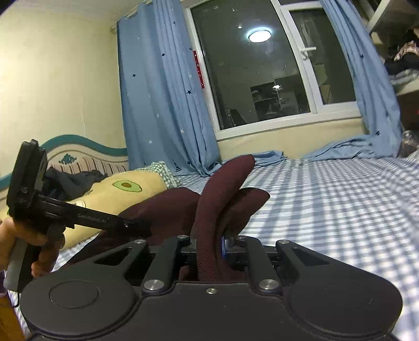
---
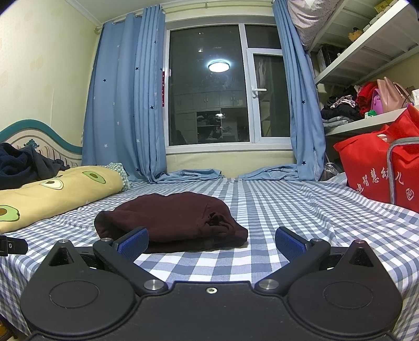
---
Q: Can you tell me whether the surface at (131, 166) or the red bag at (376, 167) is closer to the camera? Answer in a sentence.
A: Weighing the surface at (131, 166) against the red bag at (376, 167) for camera distance, the nearer is the red bag at (376, 167).
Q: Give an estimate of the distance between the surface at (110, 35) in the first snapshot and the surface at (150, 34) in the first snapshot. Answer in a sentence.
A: Measured point to point, the surface at (110, 35) in the first snapshot and the surface at (150, 34) in the first snapshot are 2.4 ft apart.
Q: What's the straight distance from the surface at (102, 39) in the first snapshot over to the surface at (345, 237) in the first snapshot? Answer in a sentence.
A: In the real scene, the surface at (102, 39) in the first snapshot and the surface at (345, 237) in the first snapshot are separated by 8.3 ft, point to point.
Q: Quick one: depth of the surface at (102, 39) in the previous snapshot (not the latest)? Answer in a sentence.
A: The surface at (102, 39) in the previous snapshot (not the latest) sits 4.8 ft from the camera.
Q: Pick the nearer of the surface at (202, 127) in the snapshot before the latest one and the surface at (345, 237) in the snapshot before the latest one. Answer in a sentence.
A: Looking at the surface at (202, 127) in the snapshot before the latest one and the surface at (345, 237) in the snapshot before the latest one, the camera sits closer to the surface at (345, 237) in the snapshot before the latest one.
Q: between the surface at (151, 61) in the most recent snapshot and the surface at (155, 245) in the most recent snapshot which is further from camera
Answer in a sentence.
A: Between the surface at (151, 61) in the most recent snapshot and the surface at (155, 245) in the most recent snapshot, the object deeper in the scene is the surface at (151, 61) in the most recent snapshot.
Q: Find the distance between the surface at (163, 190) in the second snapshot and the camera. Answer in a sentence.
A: From the lens, the surface at (163, 190) in the second snapshot is about 3.8 ft away.
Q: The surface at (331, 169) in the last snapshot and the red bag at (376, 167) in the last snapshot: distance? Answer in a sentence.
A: Going straight from the surface at (331, 169) in the last snapshot to the red bag at (376, 167) in the last snapshot covers 2.5 ft.
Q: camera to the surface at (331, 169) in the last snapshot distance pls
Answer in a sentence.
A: The picture puts the surface at (331, 169) in the last snapshot at a depth of 3.9 ft.
